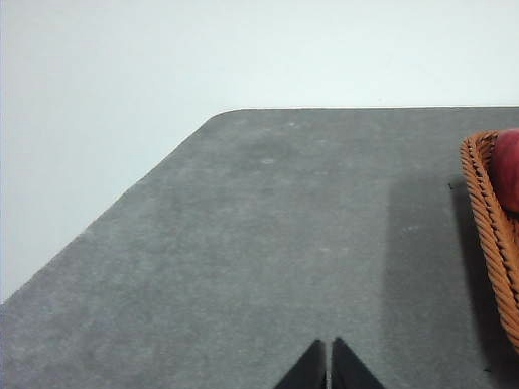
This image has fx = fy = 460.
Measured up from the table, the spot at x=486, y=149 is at 5.5 cm.
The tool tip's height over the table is 11.5 cm.
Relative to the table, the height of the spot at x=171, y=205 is 0.0 cm.
